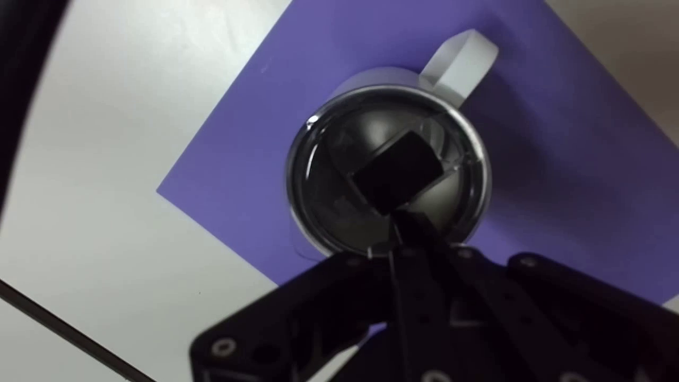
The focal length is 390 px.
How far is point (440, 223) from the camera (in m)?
0.179
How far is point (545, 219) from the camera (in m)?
0.267
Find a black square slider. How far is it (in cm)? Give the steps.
Pixel: (398, 172)
Edge pixels: (367, 199), (432, 148)
Span in the image = √((432 − 367)² + (199 − 148)²) = 83 px
Real span ≈ 3.6 cm
Depth = focal length × real span ÷ span in the image = 390 × 3.6 ÷ 83 = 16.9 cm
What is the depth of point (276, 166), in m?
0.275
